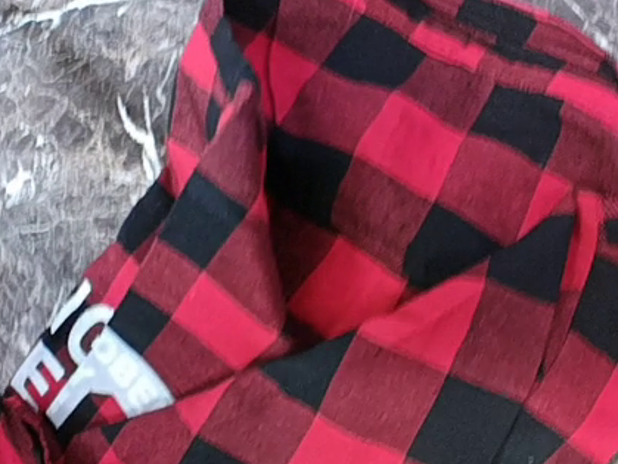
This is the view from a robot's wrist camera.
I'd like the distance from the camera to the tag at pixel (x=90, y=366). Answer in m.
Approximately 0.232 m.
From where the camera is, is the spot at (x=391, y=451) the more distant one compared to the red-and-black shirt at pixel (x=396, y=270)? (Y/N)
N.
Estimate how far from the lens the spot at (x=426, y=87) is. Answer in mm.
Approximately 224 mm.
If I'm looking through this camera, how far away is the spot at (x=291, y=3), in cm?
Approximately 22.7 cm.
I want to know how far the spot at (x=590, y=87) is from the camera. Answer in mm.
Approximately 206 mm.
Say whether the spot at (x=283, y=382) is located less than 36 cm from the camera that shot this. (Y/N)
Y.
